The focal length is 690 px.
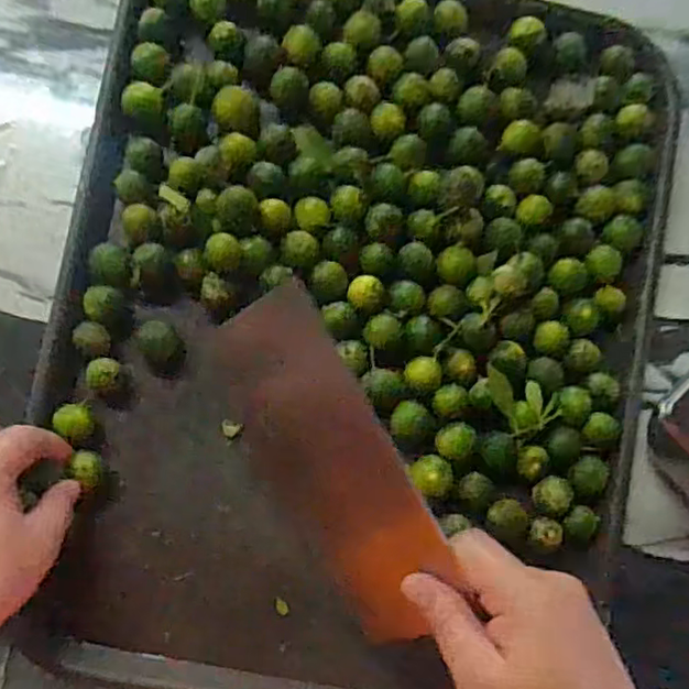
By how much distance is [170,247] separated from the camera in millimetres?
407

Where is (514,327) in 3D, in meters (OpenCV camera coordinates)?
(0.099, -0.007, 0.420)

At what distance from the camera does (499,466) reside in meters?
0.402

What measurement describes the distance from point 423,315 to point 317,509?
5.11 inches

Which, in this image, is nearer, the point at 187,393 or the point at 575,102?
the point at 187,393

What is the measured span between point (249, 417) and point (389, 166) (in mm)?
172

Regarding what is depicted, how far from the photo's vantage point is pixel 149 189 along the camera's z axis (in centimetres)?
41.8

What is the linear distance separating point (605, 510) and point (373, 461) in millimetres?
139

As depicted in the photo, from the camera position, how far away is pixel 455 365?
41.1cm

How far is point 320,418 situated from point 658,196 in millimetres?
249

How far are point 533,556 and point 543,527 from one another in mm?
18

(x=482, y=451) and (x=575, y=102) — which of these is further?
(x=575, y=102)

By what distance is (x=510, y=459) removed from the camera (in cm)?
40.4

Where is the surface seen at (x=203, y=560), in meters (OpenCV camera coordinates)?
(-0.083, 0.127, 0.389)

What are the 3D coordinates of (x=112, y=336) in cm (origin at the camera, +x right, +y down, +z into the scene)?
(-13.5, -0.3, 40.1)

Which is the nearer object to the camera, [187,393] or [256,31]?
[187,393]

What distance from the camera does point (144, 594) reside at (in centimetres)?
37.4

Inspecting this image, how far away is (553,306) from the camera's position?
43.0cm

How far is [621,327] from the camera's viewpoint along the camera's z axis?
17.34 inches

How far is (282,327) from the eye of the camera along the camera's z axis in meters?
0.413

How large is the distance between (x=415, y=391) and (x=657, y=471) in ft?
0.536
